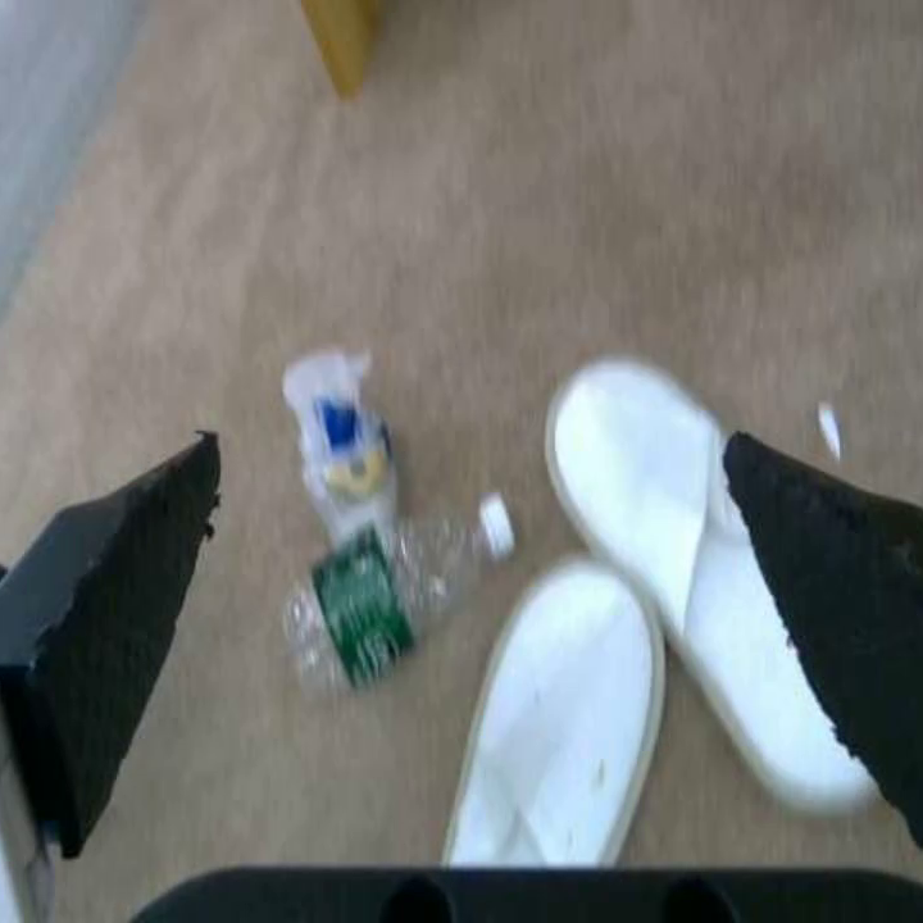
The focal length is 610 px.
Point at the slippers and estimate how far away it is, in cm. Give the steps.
Pixel: (567, 718)
Opposite edges: (478, 703), (653, 744)
Apparent span = √((653 − 478)² + (744 − 703)²) = 180 px
True span ≈ 10.5 cm
Distance from the camera = focal length × true span ÷ apparent span = 610 × 10.5 ÷ 180 = 35.6 cm
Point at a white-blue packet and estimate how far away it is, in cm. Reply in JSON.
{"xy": [342, 442], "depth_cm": 47.1}
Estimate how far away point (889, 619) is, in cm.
8.2
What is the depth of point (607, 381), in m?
0.428
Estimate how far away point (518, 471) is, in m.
0.464
